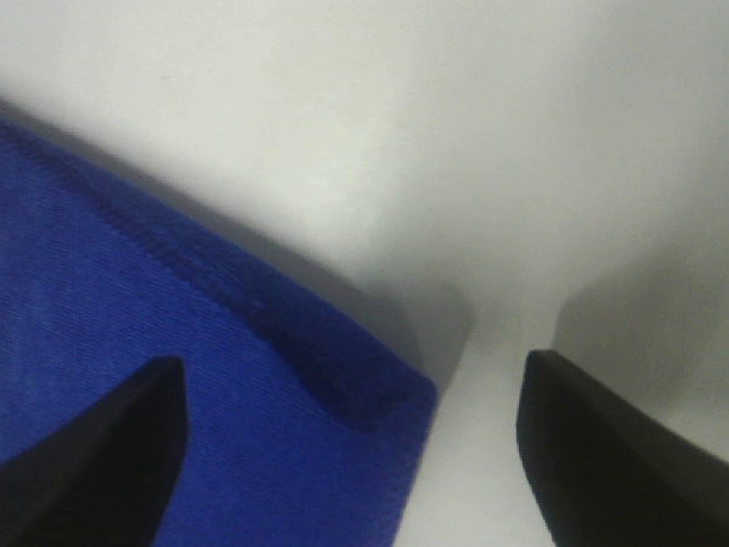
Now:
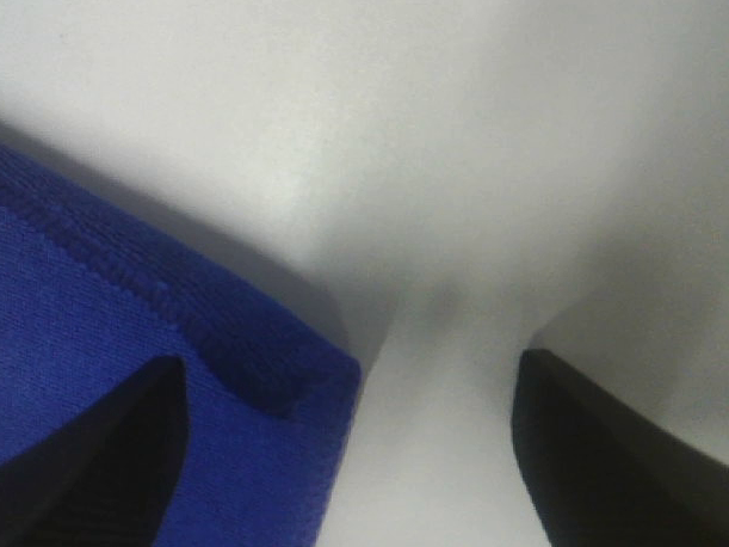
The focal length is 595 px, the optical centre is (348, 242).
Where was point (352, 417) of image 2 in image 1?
[425, 435]
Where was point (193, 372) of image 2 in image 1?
[280, 383]
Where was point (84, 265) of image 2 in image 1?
[186, 284]
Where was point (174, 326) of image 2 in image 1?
[264, 340]
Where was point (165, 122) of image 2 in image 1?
[260, 158]
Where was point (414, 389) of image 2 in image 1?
[485, 410]
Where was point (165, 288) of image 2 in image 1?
[257, 305]
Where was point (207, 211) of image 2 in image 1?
[293, 238]
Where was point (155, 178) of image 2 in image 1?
[249, 208]
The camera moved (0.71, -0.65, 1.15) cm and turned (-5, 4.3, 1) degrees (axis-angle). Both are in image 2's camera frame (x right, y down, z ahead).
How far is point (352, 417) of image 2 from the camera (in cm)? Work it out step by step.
Match in image 1: (425, 435)
Lens distortion: small
Without the rotation = (425, 435) rotated by (5, -4.3, -1) degrees = (381, 377)
Disparity in y = 377 - 417 = -40 px
Pixels from centre = 377 - 242 = 135 px
Depth = (focal length * move down - pixels from centre * move ahead) / disparity = (595 * (-0.65) - 135 * 1.15) / (-40) = (-386.75 - 155.25) / (-40) = -542 / (-40) = 13.6 cm
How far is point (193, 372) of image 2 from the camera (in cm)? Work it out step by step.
Match in image 1: (280, 383)
Lens distortion: small
Without the rotation = (280, 383) rotated by (5, -4.3, -1) degrees = (238, 332)
Disparity in x = 238 - 193 = 45 px
Pixels from centre = 238 - 348 = -110 px
Depth = (focal length * move right - pixels from centre * move ahead) / disparity = (595 * 0.71 - (-110) * 1.15) / 45 = (422.45 - (-126.5)) / 45 = 548.95 / 45 = 12.2 cm
